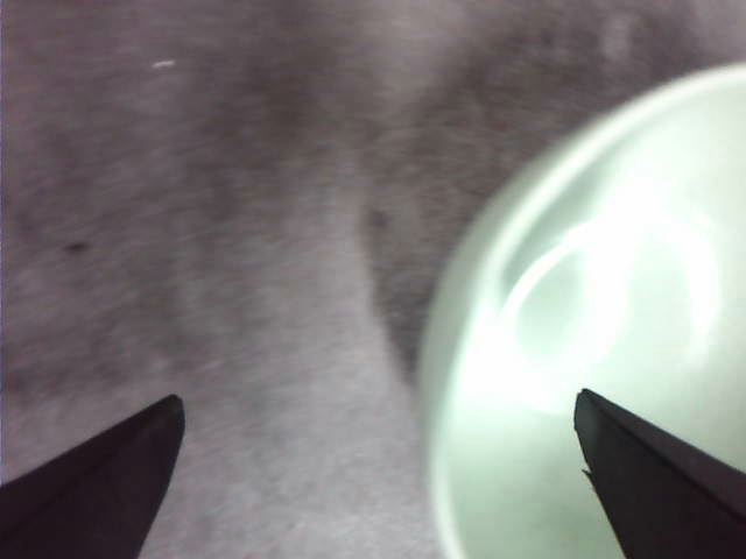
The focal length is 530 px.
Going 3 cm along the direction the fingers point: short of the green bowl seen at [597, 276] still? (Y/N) Y.
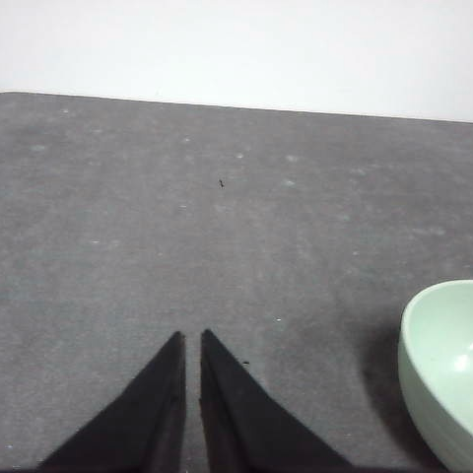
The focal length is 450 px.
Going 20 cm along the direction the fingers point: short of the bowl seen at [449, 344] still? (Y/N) N.
